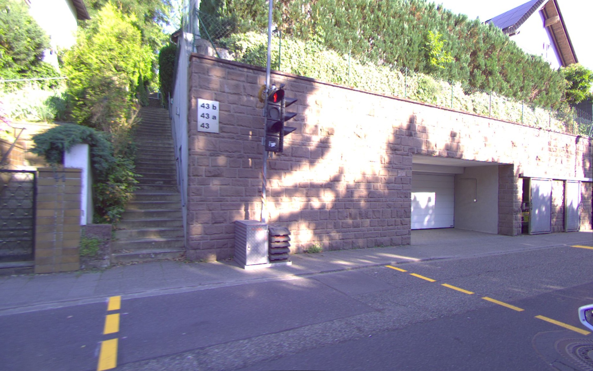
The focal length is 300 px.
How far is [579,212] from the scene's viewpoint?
13323 millimetres

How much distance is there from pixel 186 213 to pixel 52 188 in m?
2.10

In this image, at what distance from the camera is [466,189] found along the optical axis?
40.6ft

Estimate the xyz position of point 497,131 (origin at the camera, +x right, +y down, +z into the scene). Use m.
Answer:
(6.83, -1.84, 10.47)

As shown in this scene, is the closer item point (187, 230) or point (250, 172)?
point (187, 230)

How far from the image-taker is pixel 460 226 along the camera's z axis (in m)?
12.4

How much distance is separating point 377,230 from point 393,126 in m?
2.71

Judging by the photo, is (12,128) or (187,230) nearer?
(187,230)

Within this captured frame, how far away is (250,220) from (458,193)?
33.2 ft

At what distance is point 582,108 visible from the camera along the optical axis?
54.9ft

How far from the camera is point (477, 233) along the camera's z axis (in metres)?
10.6

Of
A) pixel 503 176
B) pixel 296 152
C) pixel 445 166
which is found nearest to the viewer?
pixel 296 152

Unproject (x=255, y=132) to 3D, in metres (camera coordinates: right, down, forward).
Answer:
(-0.91, -1.13, 6.43)

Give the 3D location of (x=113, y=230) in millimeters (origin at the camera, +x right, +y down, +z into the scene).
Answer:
(-3618, 810, 5947)

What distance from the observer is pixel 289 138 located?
6801 mm

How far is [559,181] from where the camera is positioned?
12465 mm

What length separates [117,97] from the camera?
19.7 feet

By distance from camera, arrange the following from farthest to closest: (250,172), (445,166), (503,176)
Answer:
(445,166)
(503,176)
(250,172)

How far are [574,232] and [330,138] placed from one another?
35.8 ft

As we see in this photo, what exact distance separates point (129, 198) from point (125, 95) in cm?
232

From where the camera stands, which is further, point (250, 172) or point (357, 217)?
point (357, 217)

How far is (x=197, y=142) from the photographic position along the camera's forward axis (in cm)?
588

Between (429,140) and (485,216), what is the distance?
4996 mm
